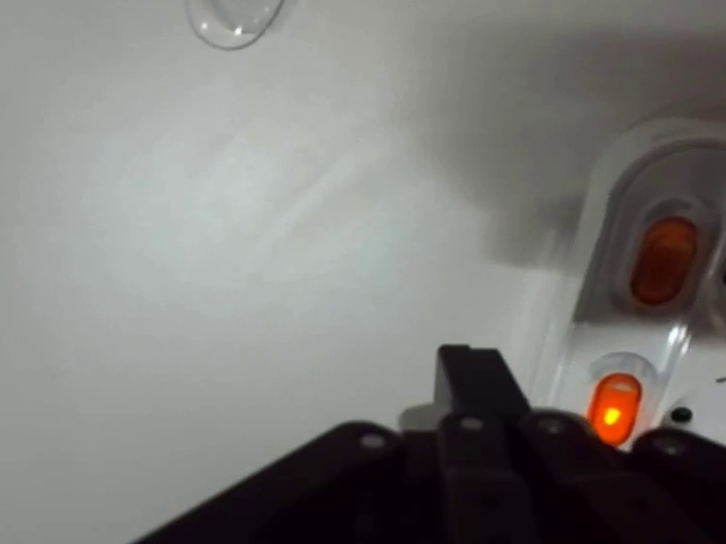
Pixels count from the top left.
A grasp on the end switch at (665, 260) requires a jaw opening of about 1.4 cm.
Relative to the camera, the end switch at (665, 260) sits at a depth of 18.2 cm.
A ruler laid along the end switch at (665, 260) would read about 2.4 cm.
